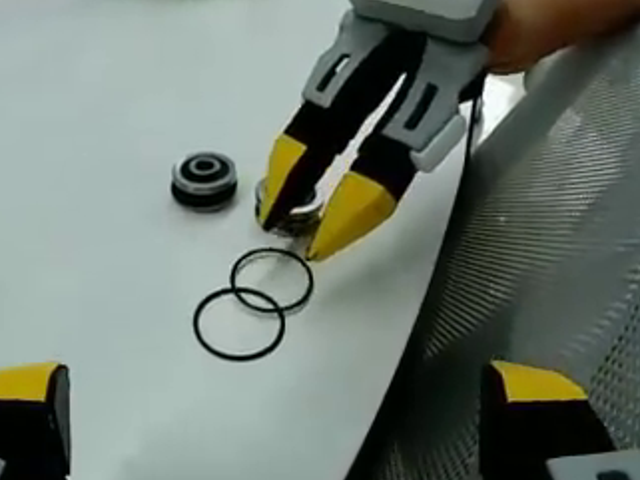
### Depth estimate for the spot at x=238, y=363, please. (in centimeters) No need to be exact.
Around 19 centimeters

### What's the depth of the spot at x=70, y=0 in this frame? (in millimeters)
Around 658 millimeters

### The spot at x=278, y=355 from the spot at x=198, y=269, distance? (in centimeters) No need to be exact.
Around 7 centimeters

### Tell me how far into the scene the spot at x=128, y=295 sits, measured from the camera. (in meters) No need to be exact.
Around 0.20 meters

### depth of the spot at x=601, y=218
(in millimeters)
Around 171 millimeters

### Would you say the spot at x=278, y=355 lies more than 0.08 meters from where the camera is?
Yes

